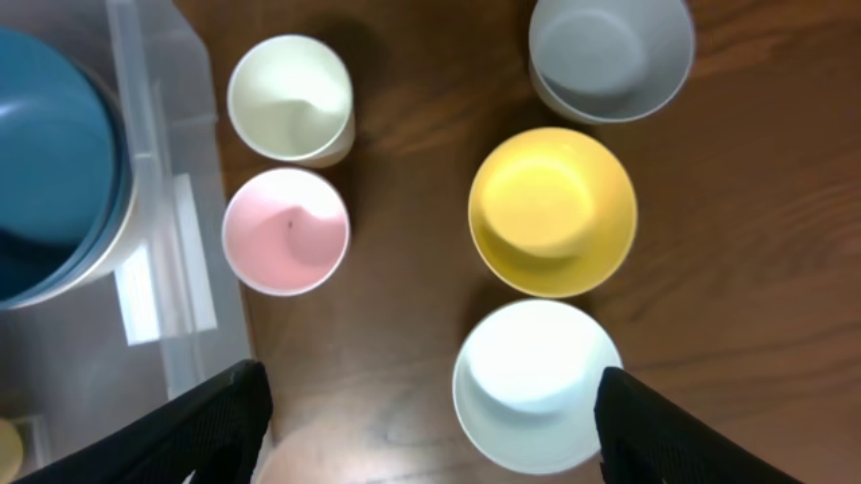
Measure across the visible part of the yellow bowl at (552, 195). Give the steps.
Physical span ~ 12.1 cm
Opposite edges: (552, 128), (552, 296)
Span in the image = 296 - 128 = 168 px
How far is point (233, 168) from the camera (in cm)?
35.1
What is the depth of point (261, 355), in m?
0.35
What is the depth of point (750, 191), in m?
0.36
